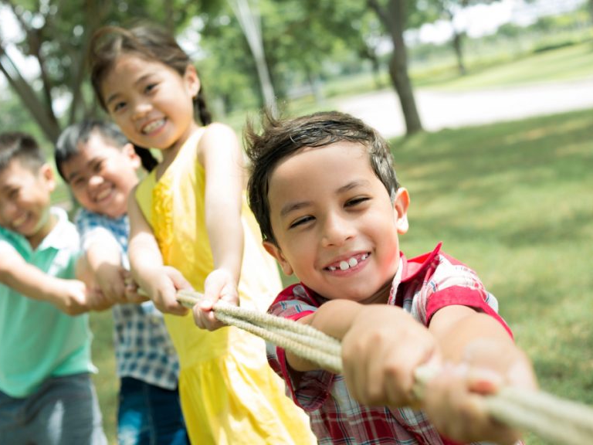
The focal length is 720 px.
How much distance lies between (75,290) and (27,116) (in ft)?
256

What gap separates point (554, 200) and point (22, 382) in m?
5.45

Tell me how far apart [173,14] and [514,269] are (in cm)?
1018

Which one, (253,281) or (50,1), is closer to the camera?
(253,281)

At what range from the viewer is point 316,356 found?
1044 mm

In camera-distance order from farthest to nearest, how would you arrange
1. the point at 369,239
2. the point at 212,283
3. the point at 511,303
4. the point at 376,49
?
the point at 376,49 > the point at 511,303 > the point at 212,283 > the point at 369,239

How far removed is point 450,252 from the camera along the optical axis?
229 inches

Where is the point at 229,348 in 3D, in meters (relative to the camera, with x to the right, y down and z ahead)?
(-0.19, 0.36, 2.05)

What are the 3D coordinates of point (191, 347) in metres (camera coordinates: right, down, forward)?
(-0.31, 0.37, 2.12)

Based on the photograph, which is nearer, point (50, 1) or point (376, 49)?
point (50, 1)

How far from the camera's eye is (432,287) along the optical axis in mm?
1325

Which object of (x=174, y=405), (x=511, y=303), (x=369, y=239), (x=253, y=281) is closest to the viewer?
(x=369, y=239)

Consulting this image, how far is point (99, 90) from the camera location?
2.40m

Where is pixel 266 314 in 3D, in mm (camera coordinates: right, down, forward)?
(-55, 164, 1288)

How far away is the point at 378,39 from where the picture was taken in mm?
42655

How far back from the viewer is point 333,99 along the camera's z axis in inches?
1994

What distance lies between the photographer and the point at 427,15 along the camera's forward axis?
152 feet

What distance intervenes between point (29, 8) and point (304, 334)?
1170 centimetres

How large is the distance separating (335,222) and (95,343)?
15.2 ft

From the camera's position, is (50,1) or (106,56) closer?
(106,56)

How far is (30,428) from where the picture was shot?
2673 mm

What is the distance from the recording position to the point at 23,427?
2678 millimetres

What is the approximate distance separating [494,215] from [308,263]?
224 inches
